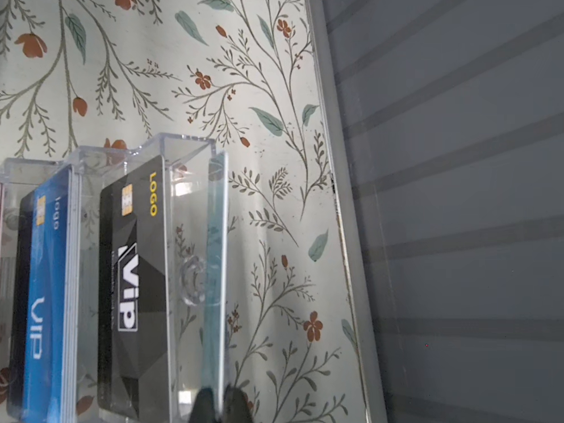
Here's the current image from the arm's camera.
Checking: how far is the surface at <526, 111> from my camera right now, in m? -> That's 0.276 m.
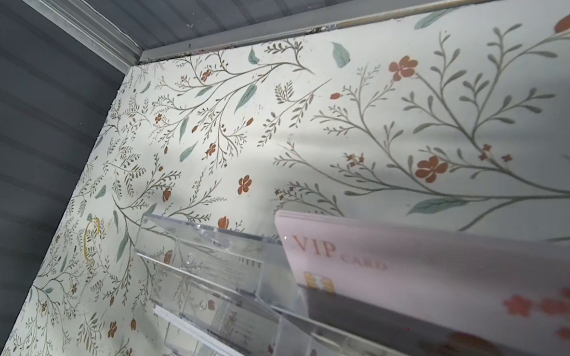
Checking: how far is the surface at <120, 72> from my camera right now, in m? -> That's 0.612 m.
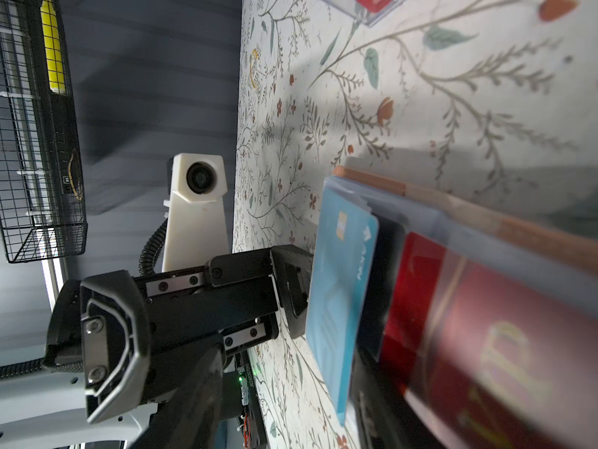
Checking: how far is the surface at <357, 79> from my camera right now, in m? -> That's 0.144 m.
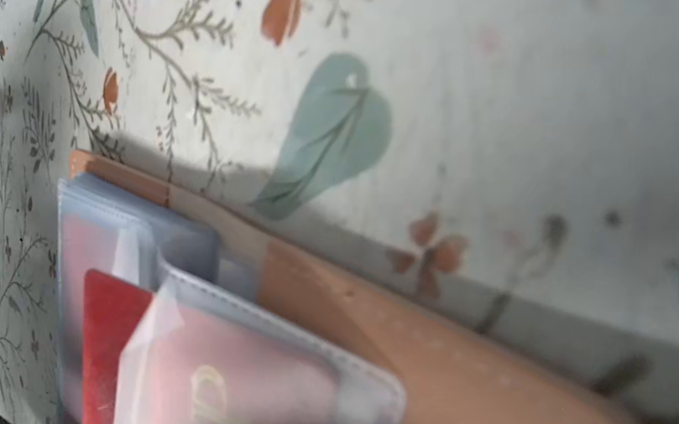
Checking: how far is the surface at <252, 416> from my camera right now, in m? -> That's 0.096 m.
